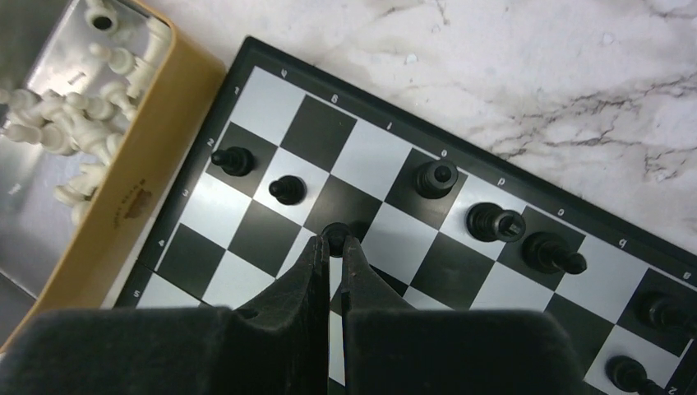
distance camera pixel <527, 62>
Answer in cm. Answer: Around 19.2 centimetres.
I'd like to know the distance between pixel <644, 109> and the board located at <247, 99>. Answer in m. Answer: Around 0.211 metres.
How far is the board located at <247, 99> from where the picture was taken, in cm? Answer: Around 19.5 centimetres.
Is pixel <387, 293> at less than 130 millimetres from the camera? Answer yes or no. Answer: Yes.
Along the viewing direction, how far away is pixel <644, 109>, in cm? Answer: Around 18.5 centimetres.
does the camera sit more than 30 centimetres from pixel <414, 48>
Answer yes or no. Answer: No.
